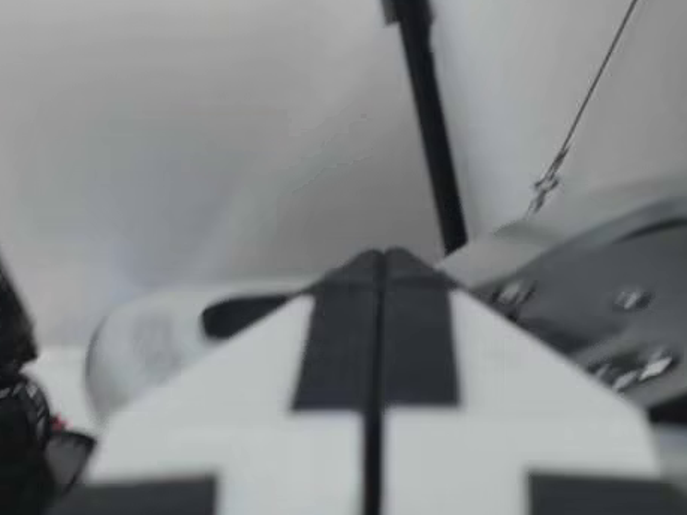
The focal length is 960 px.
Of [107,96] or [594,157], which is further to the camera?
[107,96]

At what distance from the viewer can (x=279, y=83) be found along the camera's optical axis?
2.694 ft

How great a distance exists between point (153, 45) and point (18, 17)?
13.4 cm

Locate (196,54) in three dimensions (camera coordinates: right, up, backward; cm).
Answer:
(-12.6, 17.5, -83.1)

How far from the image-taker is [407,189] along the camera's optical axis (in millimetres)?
837

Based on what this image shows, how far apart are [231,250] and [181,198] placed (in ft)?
0.224

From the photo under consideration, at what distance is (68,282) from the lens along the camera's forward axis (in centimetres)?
99.8

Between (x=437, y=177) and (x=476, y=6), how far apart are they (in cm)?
16.2

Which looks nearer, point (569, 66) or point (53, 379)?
point (569, 66)

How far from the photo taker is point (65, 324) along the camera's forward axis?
3.371ft

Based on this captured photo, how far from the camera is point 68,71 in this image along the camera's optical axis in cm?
88.0

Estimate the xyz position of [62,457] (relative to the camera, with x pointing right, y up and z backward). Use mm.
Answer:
(-195, -139, -664)

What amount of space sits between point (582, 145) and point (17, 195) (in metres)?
0.571

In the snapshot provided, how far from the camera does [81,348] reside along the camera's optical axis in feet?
3.418

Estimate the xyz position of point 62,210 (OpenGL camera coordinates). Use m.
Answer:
(-0.279, 0.047, -0.955)

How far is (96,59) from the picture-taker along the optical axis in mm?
864

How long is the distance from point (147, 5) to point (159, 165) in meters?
0.149

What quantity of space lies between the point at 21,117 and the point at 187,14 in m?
0.214

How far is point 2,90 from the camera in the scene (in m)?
0.910

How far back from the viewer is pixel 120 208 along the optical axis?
36.82 inches
